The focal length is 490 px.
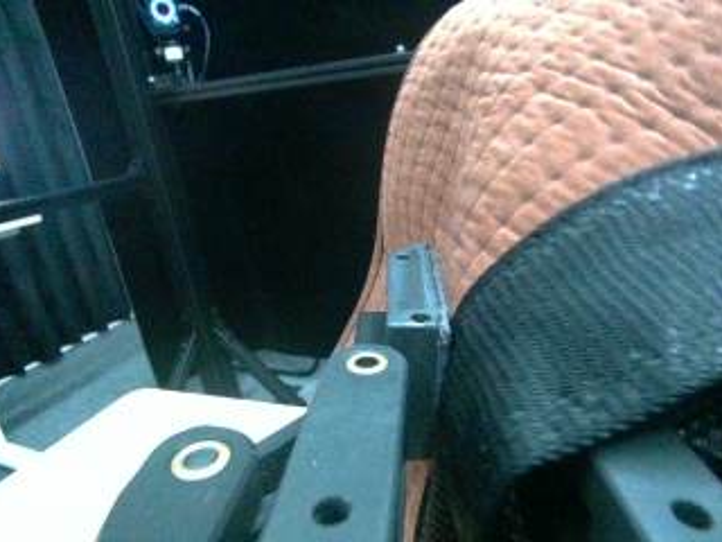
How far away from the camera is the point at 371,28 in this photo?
46.22 inches

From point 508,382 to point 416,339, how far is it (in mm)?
19

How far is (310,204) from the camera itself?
56.27 inches

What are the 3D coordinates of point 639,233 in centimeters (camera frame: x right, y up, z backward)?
(3.9, 0.5, -6.6)

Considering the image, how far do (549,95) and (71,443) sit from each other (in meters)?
0.615

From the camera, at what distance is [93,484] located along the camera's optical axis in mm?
478

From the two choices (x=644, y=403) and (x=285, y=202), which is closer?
(x=644, y=403)

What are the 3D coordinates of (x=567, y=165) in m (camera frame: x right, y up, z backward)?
(0.035, 0.018, -0.080)

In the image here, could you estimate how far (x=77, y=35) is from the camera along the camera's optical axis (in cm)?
126.1

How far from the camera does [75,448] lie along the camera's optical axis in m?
0.537

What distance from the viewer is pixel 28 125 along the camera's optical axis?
7.018 ft

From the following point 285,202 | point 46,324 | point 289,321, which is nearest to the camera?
point 285,202

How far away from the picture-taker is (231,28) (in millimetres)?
1283

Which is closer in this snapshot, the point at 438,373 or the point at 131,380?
the point at 438,373

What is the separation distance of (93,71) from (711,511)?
5.030 feet

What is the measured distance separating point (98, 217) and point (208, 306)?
122.5cm

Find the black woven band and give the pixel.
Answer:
[641, 328]

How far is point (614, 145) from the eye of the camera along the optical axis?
7.8 centimetres
